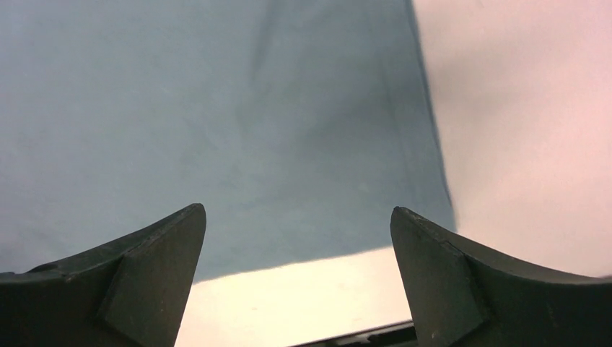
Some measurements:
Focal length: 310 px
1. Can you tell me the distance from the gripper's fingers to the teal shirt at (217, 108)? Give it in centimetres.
11.3 cm
